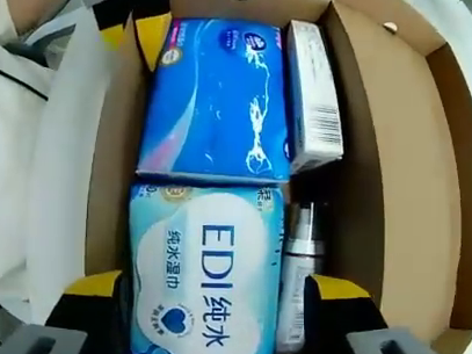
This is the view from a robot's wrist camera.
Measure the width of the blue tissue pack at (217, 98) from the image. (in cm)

About 9.7 centimetres

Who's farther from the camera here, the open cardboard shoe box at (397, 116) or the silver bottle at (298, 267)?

The silver bottle

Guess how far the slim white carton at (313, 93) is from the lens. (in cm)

About 15.2 centimetres

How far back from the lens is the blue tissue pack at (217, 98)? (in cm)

About 15.9 centimetres

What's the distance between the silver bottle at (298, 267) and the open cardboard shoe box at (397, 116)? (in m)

About 0.128 metres

